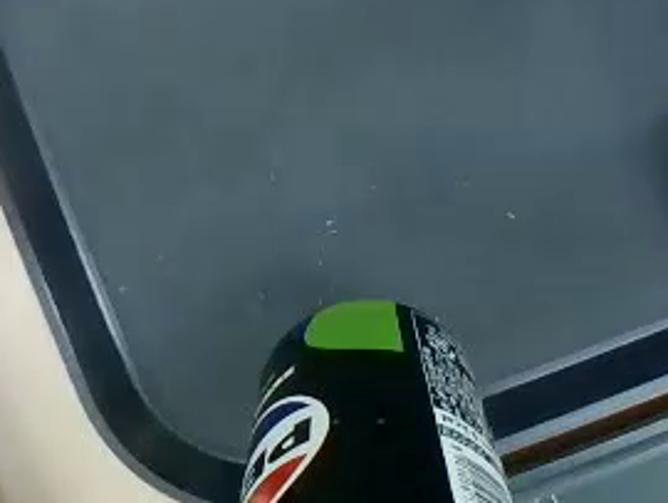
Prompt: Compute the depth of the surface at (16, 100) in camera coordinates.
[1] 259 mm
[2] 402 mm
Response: 1

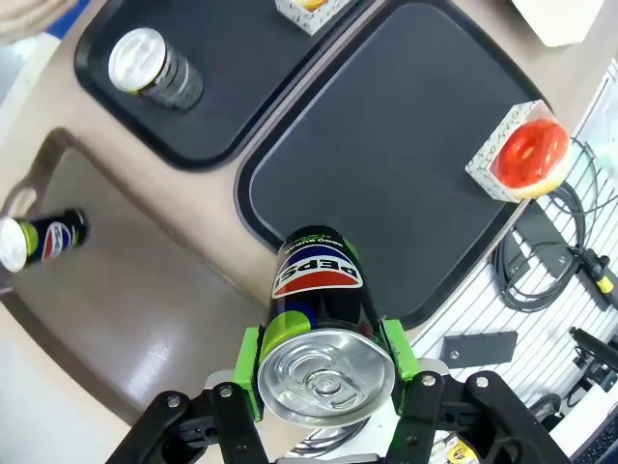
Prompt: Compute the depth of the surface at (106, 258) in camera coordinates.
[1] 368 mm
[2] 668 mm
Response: 1

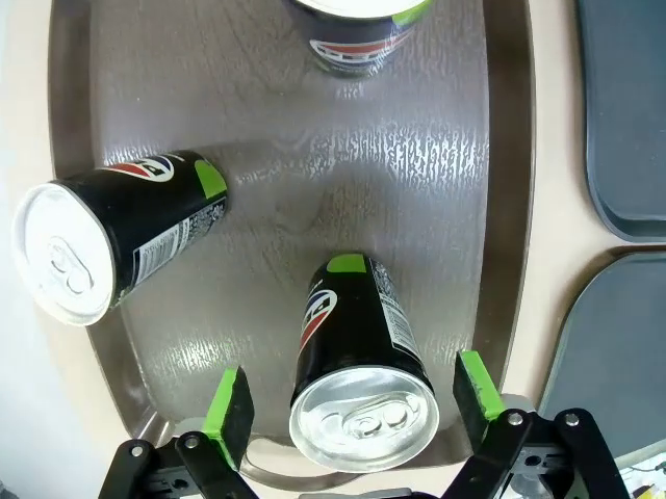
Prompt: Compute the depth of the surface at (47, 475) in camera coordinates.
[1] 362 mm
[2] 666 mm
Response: 1

